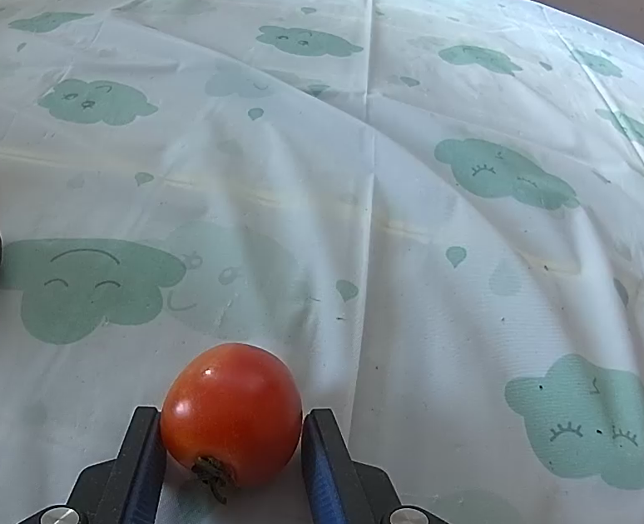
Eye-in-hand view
depth of the spot at pixel (x=322, y=224) (inches): 7.2
3D dist the spot at pixel (x=322, y=224) to the spot at pixel (x=190, y=397) (inches): 3.7
depth at the spot at pixel (x=190, y=397) (inches): 4.0
the spot at pixel (x=66, y=110) z distance from camera (inches): 8.6
the spot at pixel (x=440, y=360) distance from the spot at pixel (x=308, y=212) (inches): 2.8
less depth (the spot at pixel (x=308, y=212) vs the spot at pixel (x=168, y=19)): spot at pixel (x=308, y=212)
